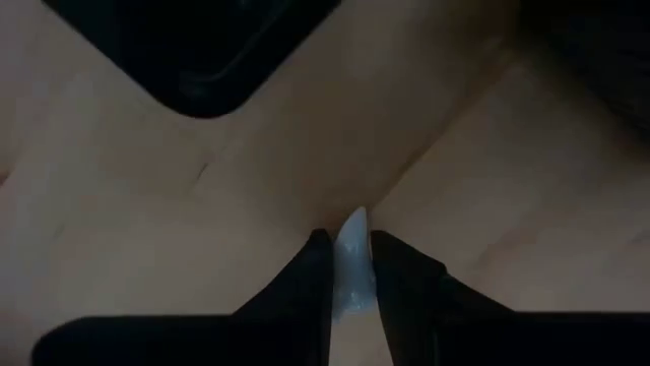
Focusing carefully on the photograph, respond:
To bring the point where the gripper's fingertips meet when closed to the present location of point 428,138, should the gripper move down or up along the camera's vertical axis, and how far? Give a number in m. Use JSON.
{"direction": "up", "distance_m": 0.034}

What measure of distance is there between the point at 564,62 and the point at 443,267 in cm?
7.9

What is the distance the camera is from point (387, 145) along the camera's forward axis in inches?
4.14

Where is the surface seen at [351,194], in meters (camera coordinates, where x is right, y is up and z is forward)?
(0.008, -0.003, 0.110)

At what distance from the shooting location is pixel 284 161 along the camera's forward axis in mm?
103

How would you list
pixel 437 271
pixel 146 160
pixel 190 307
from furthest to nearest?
pixel 190 307 > pixel 146 160 > pixel 437 271

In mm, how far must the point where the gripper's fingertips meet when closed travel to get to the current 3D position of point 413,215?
23

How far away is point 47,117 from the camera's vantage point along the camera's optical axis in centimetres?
9.2

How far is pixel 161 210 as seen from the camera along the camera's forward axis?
4.15 inches

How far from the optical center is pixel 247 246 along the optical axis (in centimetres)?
11.3

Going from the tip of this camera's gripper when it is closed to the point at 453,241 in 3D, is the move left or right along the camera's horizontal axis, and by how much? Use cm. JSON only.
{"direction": "right", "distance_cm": 3.6}

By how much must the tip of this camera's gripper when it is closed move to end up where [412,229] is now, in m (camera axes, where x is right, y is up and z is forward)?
(0.020, 0.004, 0.008)

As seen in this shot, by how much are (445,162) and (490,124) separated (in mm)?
18

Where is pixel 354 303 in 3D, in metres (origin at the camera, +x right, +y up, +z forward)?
(0.009, -0.038, 0.107)

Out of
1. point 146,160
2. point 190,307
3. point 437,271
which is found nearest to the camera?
point 437,271

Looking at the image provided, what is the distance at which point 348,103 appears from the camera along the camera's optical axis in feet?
0.325

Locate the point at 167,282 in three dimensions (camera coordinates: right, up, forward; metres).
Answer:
(-0.056, -0.034, 0.115)

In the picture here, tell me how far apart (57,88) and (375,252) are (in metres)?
0.099

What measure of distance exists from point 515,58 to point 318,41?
0.060 metres

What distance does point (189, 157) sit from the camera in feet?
0.328

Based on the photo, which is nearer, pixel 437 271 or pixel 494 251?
pixel 437 271

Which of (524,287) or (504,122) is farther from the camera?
(524,287)

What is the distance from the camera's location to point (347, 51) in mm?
94

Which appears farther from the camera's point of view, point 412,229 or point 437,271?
point 412,229

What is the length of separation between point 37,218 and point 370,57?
114 millimetres

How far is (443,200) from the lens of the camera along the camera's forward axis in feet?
0.376

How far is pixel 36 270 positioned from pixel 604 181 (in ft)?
0.658
